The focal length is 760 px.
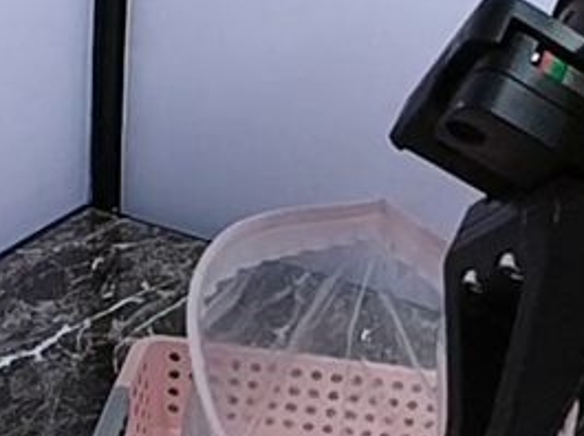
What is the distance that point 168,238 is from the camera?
86.7 cm

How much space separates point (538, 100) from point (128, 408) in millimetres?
404

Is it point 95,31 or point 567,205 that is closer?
point 567,205

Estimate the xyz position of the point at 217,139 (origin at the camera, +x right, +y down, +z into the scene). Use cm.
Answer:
(-9.0, -9.5, 91.4)

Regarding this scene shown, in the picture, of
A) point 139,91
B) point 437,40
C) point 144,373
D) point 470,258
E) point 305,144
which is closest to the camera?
point 470,258

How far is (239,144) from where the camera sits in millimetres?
903

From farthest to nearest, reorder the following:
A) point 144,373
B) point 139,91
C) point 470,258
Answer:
point 139,91 > point 144,373 > point 470,258

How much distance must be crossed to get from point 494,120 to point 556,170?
0.051 feet

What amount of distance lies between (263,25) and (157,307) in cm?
34.0

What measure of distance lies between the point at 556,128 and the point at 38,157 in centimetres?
80.2

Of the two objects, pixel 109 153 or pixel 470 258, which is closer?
pixel 470 258

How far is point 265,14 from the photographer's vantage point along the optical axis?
0.837 meters

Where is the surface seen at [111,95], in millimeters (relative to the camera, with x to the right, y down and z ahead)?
(-227, -157, 934)

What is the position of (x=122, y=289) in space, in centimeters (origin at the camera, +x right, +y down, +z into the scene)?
(-17.2, 7.1, 75.2)

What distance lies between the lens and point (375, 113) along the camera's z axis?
2.689 ft

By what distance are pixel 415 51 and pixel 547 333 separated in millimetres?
683

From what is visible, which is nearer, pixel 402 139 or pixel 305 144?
pixel 402 139

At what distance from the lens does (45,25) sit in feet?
2.673

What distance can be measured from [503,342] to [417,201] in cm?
66.7

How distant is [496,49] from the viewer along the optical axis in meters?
0.137

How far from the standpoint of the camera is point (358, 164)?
2.775 ft

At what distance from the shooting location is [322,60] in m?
0.826

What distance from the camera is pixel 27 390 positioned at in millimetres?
590
